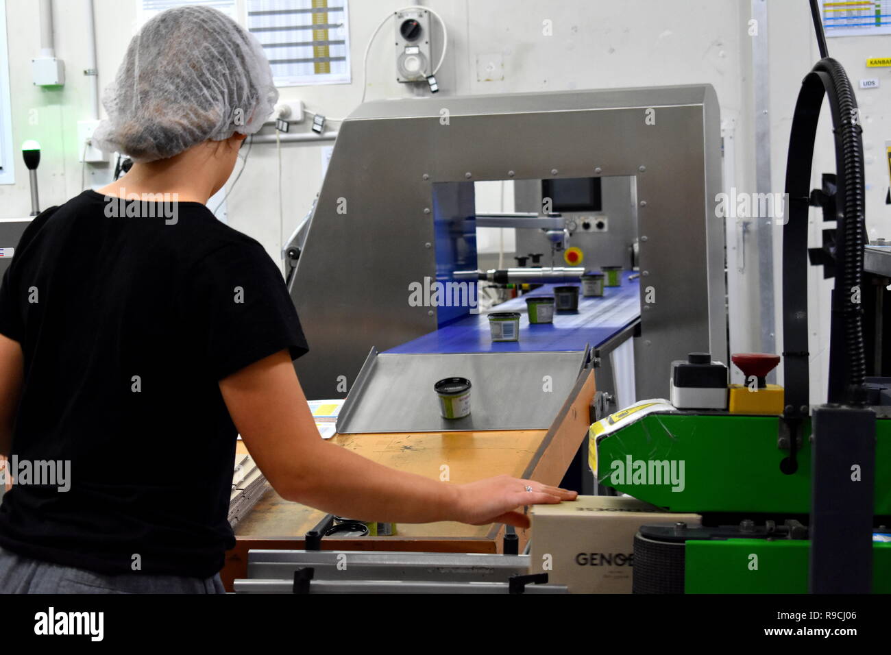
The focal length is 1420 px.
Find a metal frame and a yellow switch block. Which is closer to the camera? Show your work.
Metal frame: at (510, 149), depth ≈ 383.8 cm
Yellow switch block: at (757, 399), depth ≈ 205.2 cm
Comparison: 205.2 < 383.8
Answer: yellow switch block
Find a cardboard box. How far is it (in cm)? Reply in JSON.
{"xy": [593, 540], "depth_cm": 212.5}
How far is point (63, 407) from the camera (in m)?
2.055
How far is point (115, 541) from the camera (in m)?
1.995
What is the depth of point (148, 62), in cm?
213.9
